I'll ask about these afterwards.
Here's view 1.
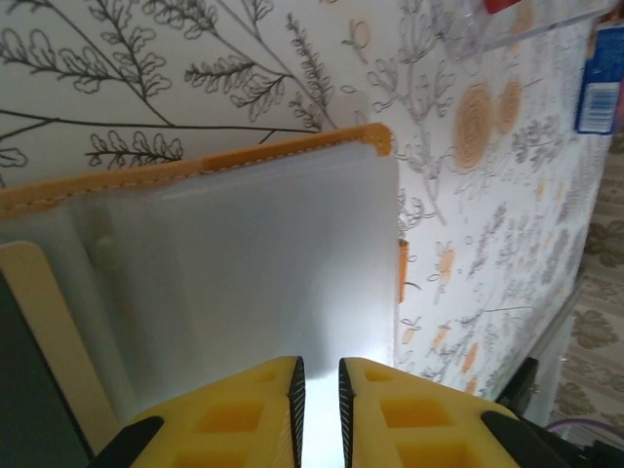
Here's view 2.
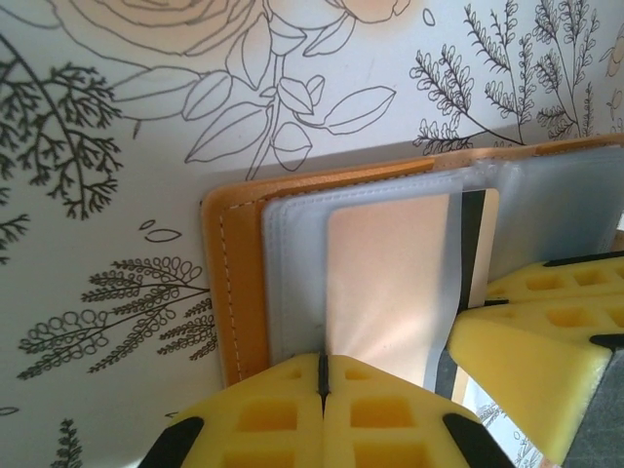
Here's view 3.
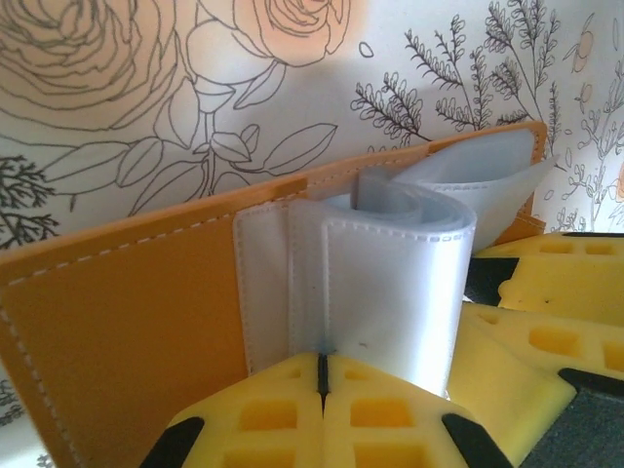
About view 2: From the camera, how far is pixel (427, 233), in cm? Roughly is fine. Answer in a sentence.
It's roughly 10cm from the lens.
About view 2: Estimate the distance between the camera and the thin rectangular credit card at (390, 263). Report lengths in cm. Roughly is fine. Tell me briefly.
9cm, roughly.
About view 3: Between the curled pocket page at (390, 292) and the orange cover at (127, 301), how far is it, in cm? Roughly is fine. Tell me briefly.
About 5cm, straight-line.
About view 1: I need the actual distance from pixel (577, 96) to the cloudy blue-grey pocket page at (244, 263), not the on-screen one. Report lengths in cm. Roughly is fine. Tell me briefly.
About 31cm.
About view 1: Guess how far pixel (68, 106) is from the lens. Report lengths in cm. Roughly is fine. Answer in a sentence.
It's about 7cm away.
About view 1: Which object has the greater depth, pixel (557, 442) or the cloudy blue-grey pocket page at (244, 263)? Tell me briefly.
Probably pixel (557, 442).
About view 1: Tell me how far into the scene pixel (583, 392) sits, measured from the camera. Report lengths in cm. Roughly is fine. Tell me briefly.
Estimated at 60cm.
